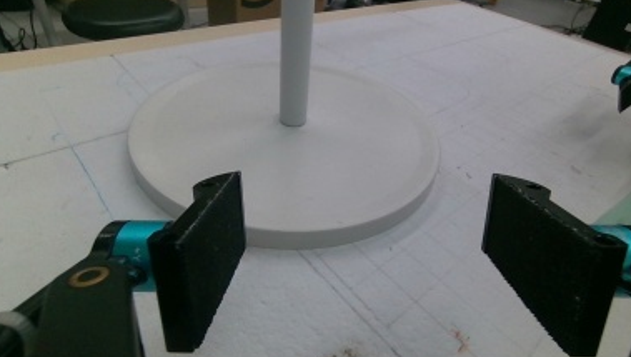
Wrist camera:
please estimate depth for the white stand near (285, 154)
Looks like 0.228 metres.
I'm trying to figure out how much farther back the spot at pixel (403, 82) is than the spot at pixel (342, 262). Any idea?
0.178 metres.
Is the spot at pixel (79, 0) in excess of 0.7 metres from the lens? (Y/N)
Y.
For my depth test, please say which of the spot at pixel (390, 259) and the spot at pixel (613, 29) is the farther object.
The spot at pixel (613, 29) lies farther out.
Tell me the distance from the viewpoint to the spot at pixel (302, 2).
About 0.199 metres.
